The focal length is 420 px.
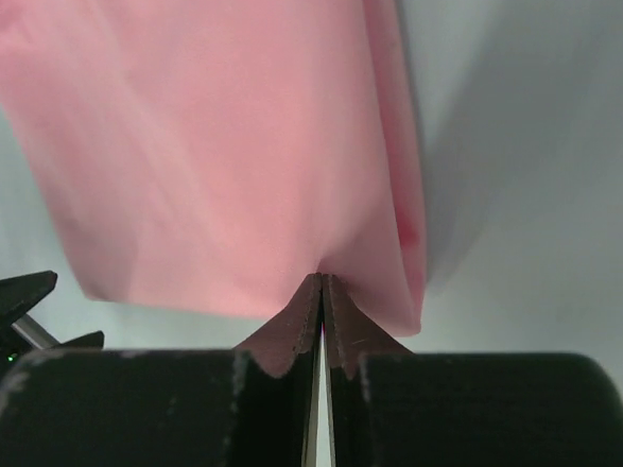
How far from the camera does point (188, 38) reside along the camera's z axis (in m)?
0.18

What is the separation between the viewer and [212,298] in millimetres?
226

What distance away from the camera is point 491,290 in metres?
0.14

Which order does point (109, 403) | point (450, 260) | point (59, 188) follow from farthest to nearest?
point (59, 188) > point (450, 260) > point (109, 403)

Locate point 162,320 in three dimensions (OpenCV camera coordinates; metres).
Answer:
(-0.096, 0.056, 0.272)

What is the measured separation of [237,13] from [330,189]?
77 millimetres

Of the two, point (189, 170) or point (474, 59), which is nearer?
point (474, 59)

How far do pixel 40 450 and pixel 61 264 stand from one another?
35.2cm

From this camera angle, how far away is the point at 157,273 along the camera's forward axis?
24.9cm

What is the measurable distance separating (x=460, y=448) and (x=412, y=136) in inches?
4.75

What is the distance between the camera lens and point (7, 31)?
0.814 ft

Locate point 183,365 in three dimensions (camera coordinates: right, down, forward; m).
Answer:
(-0.011, 0.012, 0.036)

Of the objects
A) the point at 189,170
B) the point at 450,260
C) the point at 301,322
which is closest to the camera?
the point at 301,322

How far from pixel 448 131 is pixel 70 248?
270mm

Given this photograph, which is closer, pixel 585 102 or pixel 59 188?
pixel 585 102

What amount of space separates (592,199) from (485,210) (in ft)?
0.10

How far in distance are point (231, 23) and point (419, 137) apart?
90mm

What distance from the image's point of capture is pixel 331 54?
0.458 feet

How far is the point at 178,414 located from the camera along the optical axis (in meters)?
0.03

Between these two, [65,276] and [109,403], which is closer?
[109,403]

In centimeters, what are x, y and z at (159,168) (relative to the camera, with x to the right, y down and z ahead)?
(-7.9, -3.4, 21.9)

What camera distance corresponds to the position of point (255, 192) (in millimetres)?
190

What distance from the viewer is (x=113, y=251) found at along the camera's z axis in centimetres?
26.5
